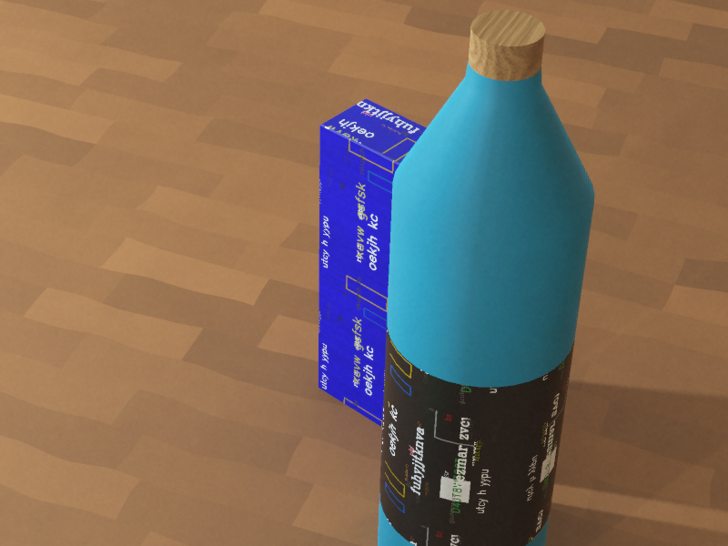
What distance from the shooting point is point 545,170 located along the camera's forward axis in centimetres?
62.2

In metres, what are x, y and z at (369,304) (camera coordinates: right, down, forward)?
(0.003, 0.017, 0.824)

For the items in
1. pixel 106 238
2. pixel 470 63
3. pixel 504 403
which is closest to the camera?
pixel 470 63

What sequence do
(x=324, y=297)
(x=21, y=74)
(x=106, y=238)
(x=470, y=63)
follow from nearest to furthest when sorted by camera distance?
(x=470, y=63) < (x=324, y=297) < (x=106, y=238) < (x=21, y=74)

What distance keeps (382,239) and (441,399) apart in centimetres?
13.5

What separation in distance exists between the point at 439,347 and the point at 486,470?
7.5cm

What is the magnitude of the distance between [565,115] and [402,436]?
0.491 meters

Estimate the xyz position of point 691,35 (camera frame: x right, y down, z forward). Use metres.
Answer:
(0.270, -0.197, 1.245)

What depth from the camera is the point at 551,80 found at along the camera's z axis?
118.2 centimetres

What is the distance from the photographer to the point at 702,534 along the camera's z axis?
0.812 m

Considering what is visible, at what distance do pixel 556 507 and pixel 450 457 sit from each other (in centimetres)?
14.7

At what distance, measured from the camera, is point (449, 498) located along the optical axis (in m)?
0.716

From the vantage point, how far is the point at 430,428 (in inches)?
27.35

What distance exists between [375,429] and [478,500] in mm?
162

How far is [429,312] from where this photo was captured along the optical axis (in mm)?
656

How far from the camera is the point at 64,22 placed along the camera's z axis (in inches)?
48.74

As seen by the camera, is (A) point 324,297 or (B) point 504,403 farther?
(A) point 324,297

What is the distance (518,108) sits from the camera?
0.613 meters

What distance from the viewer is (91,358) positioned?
912 mm

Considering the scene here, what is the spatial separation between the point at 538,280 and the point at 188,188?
0.465 meters

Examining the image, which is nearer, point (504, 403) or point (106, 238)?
point (504, 403)

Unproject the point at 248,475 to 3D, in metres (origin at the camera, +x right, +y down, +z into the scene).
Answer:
(-0.064, 0.113, 0.838)

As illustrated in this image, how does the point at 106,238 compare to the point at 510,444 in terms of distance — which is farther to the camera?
the point at 106,238
